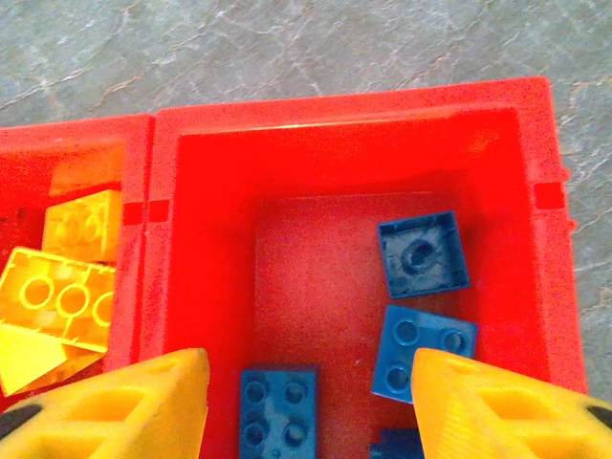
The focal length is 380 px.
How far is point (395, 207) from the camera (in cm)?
17.9
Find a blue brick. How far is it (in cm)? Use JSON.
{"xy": [277, 399], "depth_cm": 15.1}
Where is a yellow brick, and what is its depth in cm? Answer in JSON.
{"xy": [81, 227], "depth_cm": 17.2}
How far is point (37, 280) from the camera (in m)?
0.151
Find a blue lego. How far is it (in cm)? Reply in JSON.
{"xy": [422, 251], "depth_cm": 15.5}
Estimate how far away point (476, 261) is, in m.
0.147
